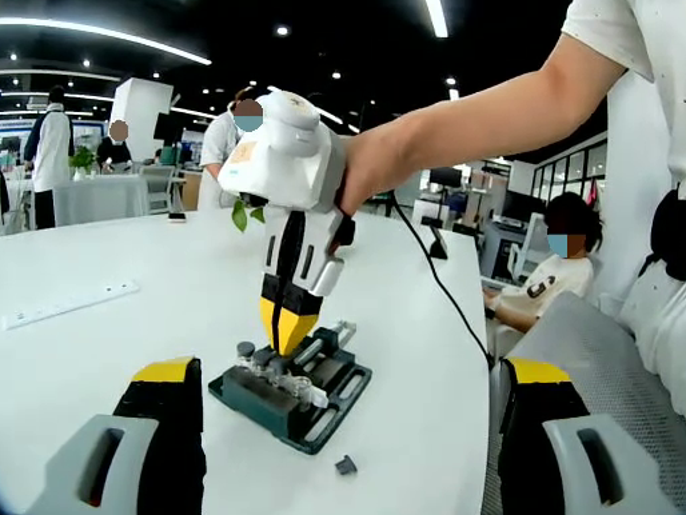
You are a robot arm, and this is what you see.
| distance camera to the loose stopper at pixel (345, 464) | 7.7 inches |
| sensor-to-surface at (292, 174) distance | 6.9 inches |
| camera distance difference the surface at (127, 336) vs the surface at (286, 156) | 4.9 inches |
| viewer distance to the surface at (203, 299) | 17.8 inches |
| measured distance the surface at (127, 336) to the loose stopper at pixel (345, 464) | 12.6 inches |
